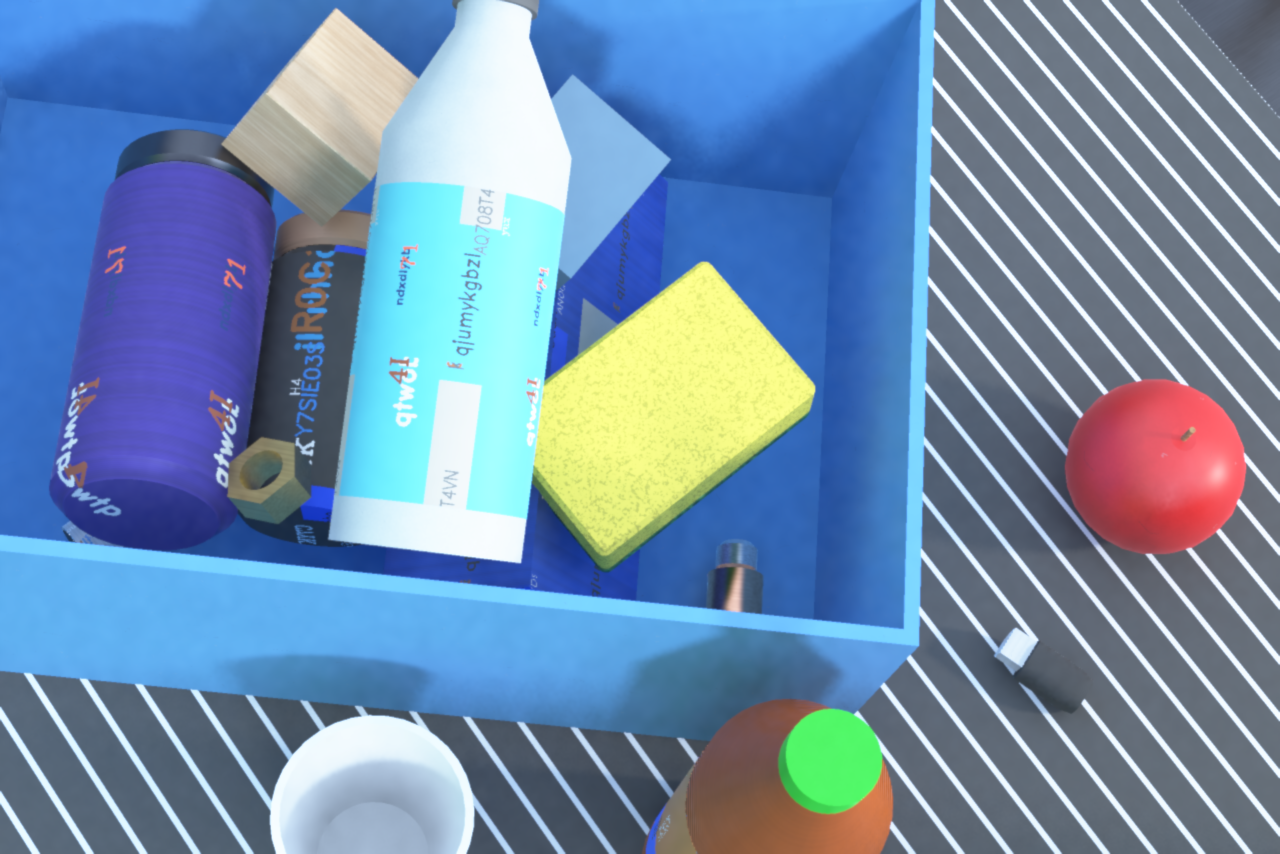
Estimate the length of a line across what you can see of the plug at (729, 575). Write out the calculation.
Physical span ≈ 2.3 cm
Edge pixels: (708, 574), (763, 577)
Span in the image = √((763 − 708)² + (577 − 574)²) = 55 px
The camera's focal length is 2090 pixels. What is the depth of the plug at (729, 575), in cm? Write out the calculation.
Depth = focal length × physical span ÷ span in the image = 2090 × 2.3 ÷ 55 = 87.4 cm
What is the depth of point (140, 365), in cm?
73.4
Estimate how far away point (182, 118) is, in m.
0.93
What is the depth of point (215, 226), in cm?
77.0
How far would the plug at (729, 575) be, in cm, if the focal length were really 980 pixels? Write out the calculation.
Depth = focal length × physical span ÷ span in the image = 980 × 2.3 ÷ 55 = 41.0 cm
